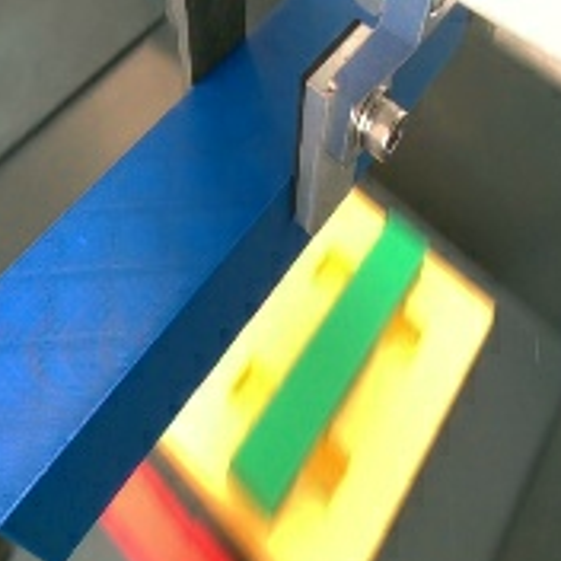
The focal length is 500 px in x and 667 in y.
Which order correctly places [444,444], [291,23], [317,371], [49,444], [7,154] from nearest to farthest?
[49,444], [291,23], [317,371], [444,444], [7,154]

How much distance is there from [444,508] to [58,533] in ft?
1.192

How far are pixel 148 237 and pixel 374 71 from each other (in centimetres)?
5.9

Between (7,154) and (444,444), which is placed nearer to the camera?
(444,444)

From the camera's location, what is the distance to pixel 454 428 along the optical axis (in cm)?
43.4

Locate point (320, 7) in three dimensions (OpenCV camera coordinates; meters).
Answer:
(0.013, -0.065, 0.156)

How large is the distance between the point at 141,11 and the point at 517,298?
19.07 inches

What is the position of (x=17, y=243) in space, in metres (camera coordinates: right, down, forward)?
(-0.261, -0.027, 0.471)

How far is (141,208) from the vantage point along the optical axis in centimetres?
12.1

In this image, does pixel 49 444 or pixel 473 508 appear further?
pixel 473 508

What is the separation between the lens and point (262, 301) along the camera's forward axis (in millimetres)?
138

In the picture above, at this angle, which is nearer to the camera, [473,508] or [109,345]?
[109,345]

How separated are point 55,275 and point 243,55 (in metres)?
0.072

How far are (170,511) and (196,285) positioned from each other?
0.245 m

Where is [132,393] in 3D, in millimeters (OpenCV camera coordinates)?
(-32, 18, 107)

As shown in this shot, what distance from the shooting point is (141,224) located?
0.119 metres

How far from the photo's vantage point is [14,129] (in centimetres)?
51.3

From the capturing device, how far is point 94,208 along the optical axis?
0.120 m

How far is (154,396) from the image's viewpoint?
0.114 meters

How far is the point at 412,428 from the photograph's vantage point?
1.226 feet

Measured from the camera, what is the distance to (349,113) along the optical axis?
4.23 inches

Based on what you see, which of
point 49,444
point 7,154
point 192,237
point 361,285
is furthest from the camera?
point 7,154

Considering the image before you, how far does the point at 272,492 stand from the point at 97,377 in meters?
0.239
